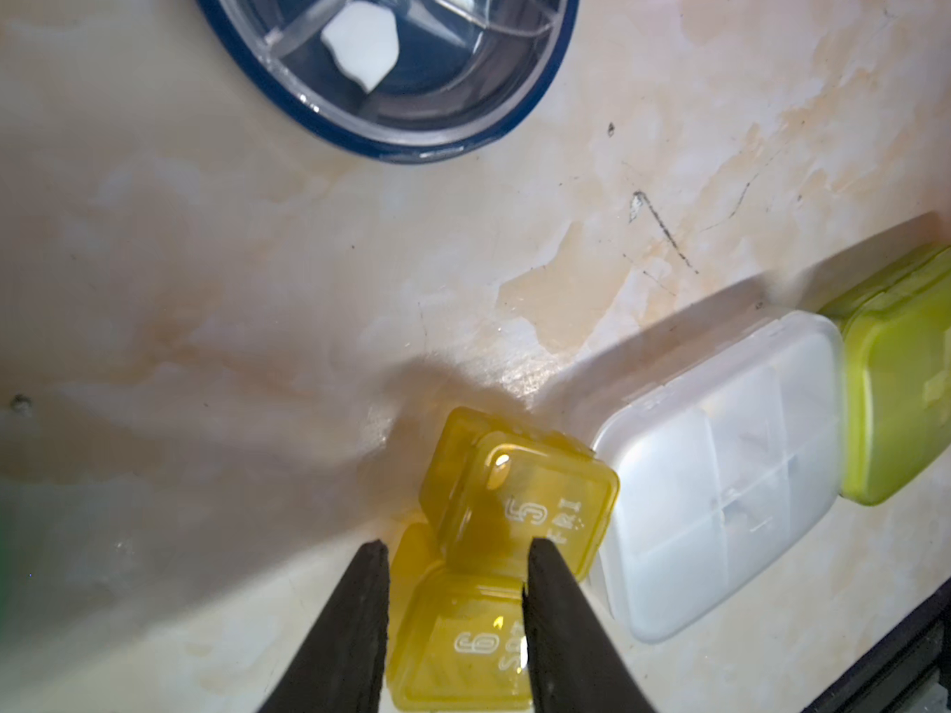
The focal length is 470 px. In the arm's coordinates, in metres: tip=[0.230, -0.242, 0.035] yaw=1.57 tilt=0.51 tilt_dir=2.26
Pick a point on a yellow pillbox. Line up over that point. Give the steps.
Yellow pillbox: at (459, 652)
Going straight down, the gripper lands at: (442, 566)
Gap right in the picture ≈ 0.002 m
Gap up in the picture ≈ -0.017 m
Picture right, in the arm's axes = (cos(yaw), sin(yaw)) = (cos(1.57), sin(1.57)) = (0.001, 1.000)
Picture up, in the arm's axes = (-sin(yaw), cos(yaw)) = (-1.000, 0.001)
Move = gap right × picture right + gap up × picture up = 0.002 × (0.001, 1.000) + (-0.017) × (-1.000, 0.001) = (0.017, 0.002) m
Goal = tip + move = (0.230, -0.242) + (0.017, 0.002) = (0.247, -0.240) m
Length of the move = √(0.017² + 0.002²) = 0.017 m
Lined up already (within 0.02 m)? 0.017 < 0.02, so yes
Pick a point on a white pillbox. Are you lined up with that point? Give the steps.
White pillbox: at (713, 478)
Going straight down, the gripper lands at: (442, 566)
Gap right in the picture ≈ 0.081 m
Gap up in the picture ≈ 0.002 m
Picture right, in the arm's axes = (cos(yaw), sin(yaw)) = (cos(1.57), sin(1.57)) = (0.001, 1.000)
Picture up, in the arm's axes = (-sin(yaw), cos(yaw)) = (-1.000, 0.001)
Move = gap right × picture right + gap up × picture up = 0.081 × (0.001, 1.000) + 0.002 × (-1.000, 0.001) = (-0.002, 0.081) m
Goal = tip + move = (0.230, -0.242) + (-0.002, 0.081) = (0.228, -0.161) m
Length of the move = √((-0.002)² + 0.081²) = 0.081 m
Lined up (within 0.02 m)? 0.081 ≥ 0.02, so no
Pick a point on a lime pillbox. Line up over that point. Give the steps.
Lime pillbox: at (917, 368)
Going straight down, the gripper lands at: (442, 566)
Gap right in the picture ≈ 0.178 m
Gap up in the picture ≈ 0.021 m
Picture right, in the arm's axes = (cos(yaw), sin(yaw)) = (cos(1.57), sin(1.57)) = (0.001, 1.000)
Picture up, in the arm's axes = (-sin(yaw), cos(yaw)) = (-1.000, 0.001)
Move = gap right × picture right + gap up × picture up = 0.178 × (0.001, 1.000) + 0.021 × (-1.000, 0.001) = (-0.021, 0.178) m
Goal = tip + move = (0.230, -0.242) + (-0.021, 0.178) = (0.209, -0.064) m
Length of the move = √((-0.021)² + 0.178²) = 0.179 m
Lined up already (within 0.02 m)? 0.179 ≥ 0.02, so no
